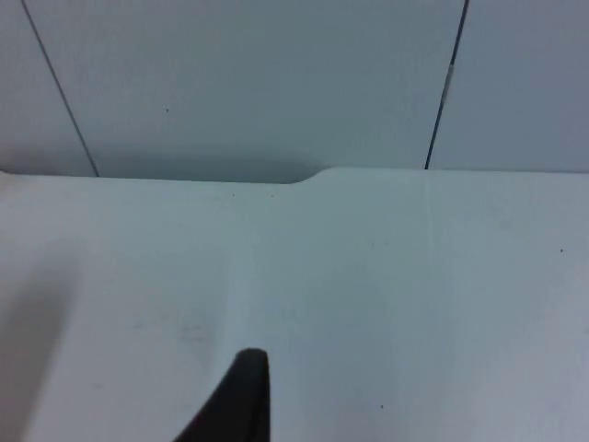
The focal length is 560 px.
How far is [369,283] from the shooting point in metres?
0.57

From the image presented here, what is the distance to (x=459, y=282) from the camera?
1.878 feet

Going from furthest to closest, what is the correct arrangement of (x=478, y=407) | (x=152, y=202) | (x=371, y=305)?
(x=152, y=202)
(x=371, y=305)
(x=478, y=407)

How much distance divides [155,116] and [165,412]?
0.32 metres

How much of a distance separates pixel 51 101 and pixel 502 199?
1.678 feet

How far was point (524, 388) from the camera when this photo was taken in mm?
501

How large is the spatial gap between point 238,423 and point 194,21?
50.1 centimetres

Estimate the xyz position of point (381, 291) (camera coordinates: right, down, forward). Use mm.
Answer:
(89, 55, 567)

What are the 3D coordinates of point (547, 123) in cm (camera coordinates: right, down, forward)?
(27.1, -12.1, 60.6)

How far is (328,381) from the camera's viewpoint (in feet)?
1.67

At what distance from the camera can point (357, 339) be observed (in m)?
0.53

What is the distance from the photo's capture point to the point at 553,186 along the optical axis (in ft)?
2.15

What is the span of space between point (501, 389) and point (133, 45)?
0.47 metres

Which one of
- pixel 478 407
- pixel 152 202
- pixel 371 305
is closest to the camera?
pixel 478 407

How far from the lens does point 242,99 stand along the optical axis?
0.60 meters

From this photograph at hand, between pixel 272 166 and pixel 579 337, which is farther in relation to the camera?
pixel 272 166

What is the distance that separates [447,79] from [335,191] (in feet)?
0.57

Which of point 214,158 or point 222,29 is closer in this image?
point 222,29

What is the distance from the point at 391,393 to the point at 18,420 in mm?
326

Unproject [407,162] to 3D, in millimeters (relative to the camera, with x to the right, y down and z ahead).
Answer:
(135, -88, 666)

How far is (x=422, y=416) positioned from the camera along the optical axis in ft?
1.59

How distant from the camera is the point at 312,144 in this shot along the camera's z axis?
65.2 cm

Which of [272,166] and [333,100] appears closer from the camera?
[333,100]
